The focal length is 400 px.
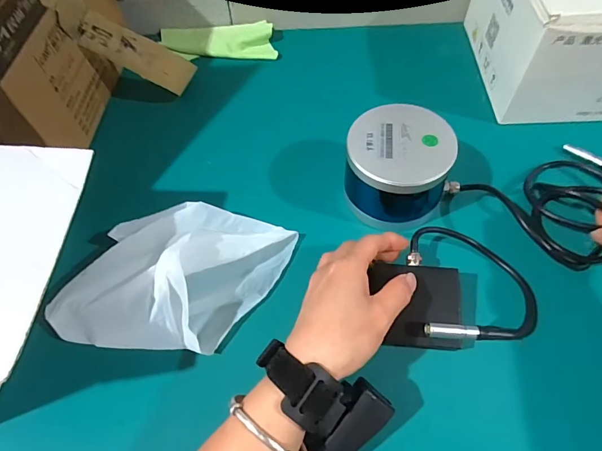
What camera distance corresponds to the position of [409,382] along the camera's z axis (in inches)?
12.86

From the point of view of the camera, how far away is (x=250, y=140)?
488mm

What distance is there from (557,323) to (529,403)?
0.253ft

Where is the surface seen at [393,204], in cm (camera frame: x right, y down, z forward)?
(8.9, -2.0, 38.4)

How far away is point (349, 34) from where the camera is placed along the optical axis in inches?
22.72

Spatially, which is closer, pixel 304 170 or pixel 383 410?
pixel 383 410

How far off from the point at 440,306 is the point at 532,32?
285 millimetres

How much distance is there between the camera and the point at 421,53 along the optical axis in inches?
21.39

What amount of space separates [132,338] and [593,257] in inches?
16.46

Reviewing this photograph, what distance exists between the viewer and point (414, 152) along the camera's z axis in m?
0.356

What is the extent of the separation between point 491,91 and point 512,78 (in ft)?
0.167

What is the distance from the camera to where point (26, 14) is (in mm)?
370

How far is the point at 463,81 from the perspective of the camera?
1.690 ft

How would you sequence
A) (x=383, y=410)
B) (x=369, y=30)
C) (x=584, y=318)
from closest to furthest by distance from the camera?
(x=383, y=410)
(x=584, y=318)
(x=369, y=30)

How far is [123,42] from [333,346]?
42.0 cm

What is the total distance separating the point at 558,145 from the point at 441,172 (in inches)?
7.89

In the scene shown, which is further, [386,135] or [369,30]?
[369,30]

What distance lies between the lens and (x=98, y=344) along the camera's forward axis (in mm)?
334

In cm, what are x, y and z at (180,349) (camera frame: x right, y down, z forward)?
(-10.5, 10.8, 34.5)

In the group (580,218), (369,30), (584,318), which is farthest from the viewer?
(369,30)

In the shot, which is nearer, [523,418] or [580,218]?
[523,418]

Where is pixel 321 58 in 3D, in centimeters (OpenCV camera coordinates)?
(2.9, -23.6, 55.9)

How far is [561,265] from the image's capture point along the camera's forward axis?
1.216 ft
